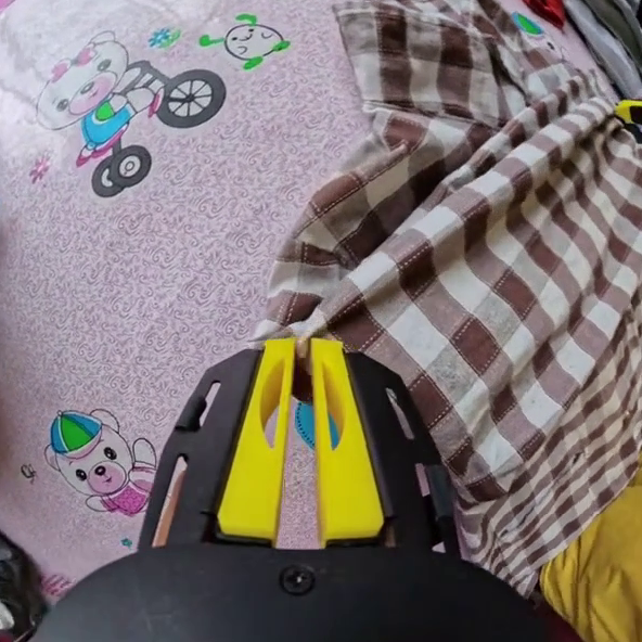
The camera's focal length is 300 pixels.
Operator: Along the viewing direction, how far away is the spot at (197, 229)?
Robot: Estimated at 0.215 m.
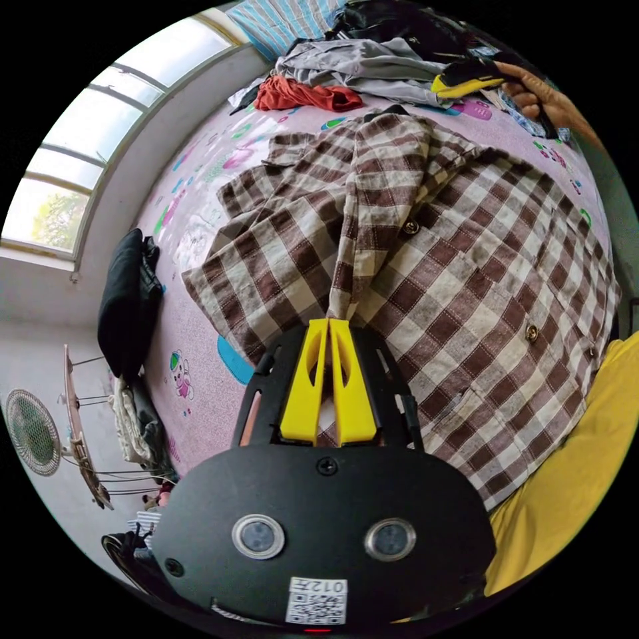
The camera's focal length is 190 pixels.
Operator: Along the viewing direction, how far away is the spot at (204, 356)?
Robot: Estimated at 0.358 m.
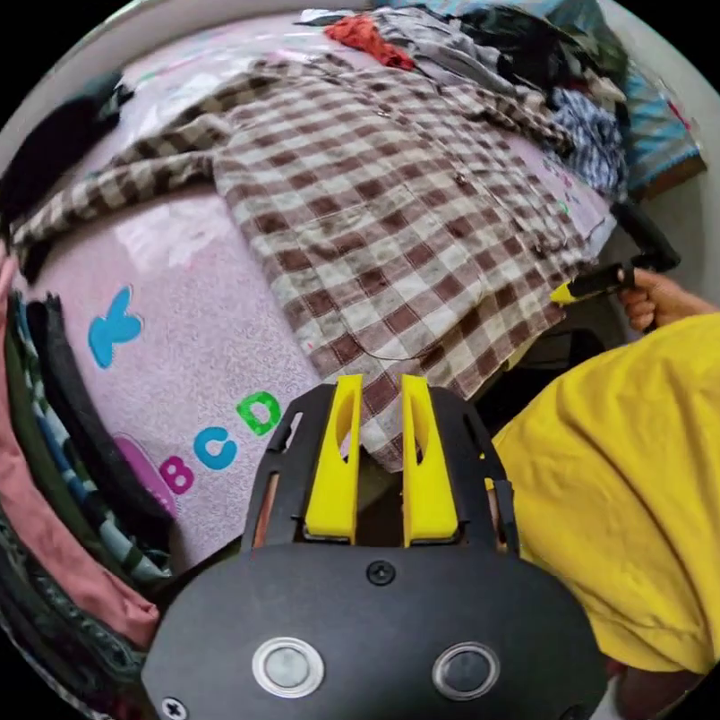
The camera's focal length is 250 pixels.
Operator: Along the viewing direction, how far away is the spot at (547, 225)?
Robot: Estimated at 0.385 m.
